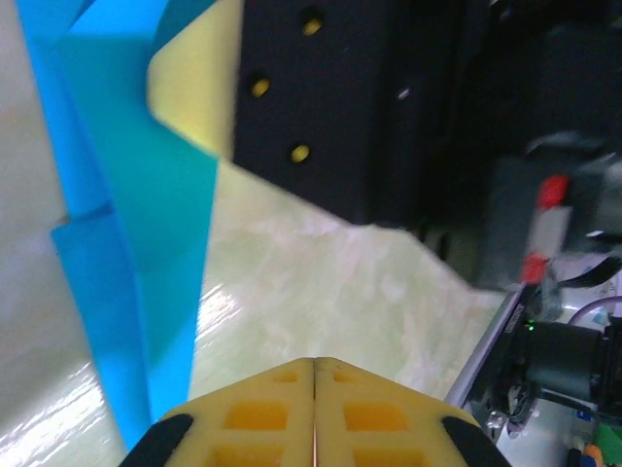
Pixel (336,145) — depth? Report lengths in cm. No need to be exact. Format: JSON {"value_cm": 8}
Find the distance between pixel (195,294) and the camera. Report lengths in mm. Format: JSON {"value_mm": 125}
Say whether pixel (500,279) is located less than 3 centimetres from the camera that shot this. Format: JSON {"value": false}
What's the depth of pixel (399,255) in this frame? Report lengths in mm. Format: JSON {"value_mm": 214}
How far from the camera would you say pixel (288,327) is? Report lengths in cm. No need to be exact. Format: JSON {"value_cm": 16}
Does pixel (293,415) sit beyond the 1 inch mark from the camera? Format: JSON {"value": true}
